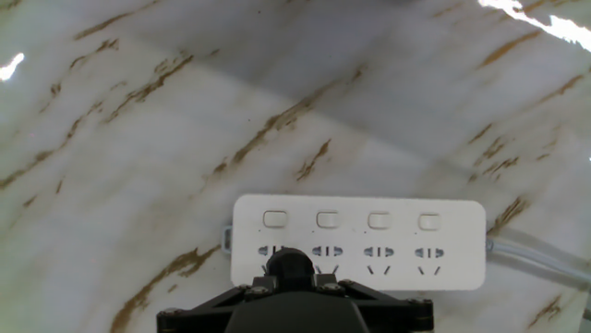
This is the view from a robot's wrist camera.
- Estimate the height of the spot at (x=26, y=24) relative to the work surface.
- About 0.0 cm
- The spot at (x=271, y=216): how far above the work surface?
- About 2.9 cm
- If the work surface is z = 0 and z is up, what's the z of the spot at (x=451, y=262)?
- About 2.8 cm
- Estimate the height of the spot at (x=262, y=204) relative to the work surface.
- About 2.7 cm
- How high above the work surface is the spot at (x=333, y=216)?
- About 2.8 cm
